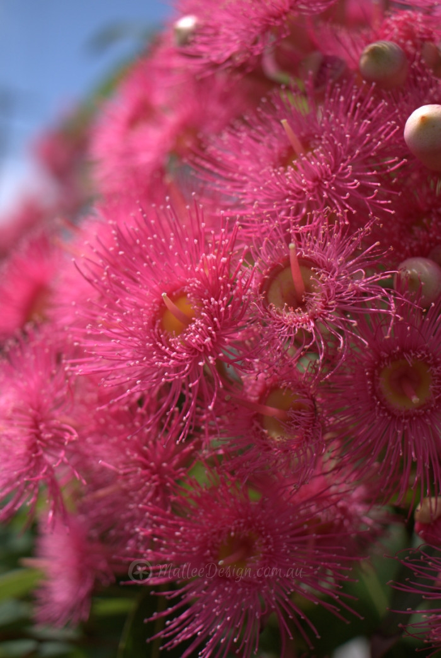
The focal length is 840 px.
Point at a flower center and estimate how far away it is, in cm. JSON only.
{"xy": [283, 405], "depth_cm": 18.3}
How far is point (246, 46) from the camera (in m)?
0.211
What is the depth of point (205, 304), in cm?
18.1
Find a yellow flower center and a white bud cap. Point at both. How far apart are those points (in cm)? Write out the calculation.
Yellow flower center: pixel (406, 384), depth ≈ 17.6 cm
White bud cap: pixel (383, 64), depth ≈ 18.6 cm
Difference in the image plane ≈ 7.0 cm
Depth difference = 18.6 - 17.6 = 1.0 cm
Straight-line distance = sqrt(difference in the image plane^2 + depth difference^2) = sqrt(7.0^2 + 1.0^2) = 7.1 cm
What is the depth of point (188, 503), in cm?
18.8
